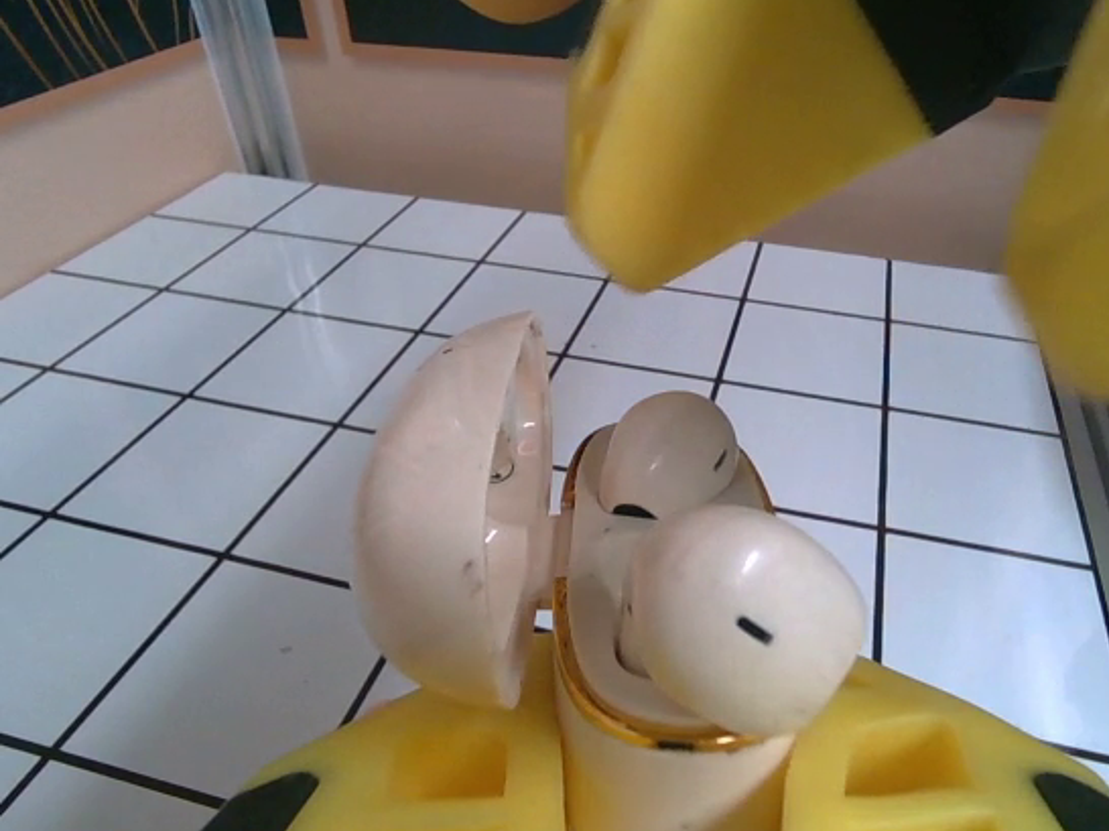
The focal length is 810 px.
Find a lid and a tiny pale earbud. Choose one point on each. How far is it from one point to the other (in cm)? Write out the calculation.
Lid: pixel (453, 506), depth ~ 6.1 cm
Tiny pale earbud: pixel (746, 618), depth ~ 5.6 cm
Gap in the image plane ~ 2.3 cm
Depth gap = 6.1 - 5.6 = 0.5 cm
Total distance = sqrt(gap in the image plane**2 + depth gap**2) = sqrt(2.3**2 + 0.5**2) = 2.4 cm
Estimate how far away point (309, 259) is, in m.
0.606
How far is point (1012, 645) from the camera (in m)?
0.344
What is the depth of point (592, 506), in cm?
7.9
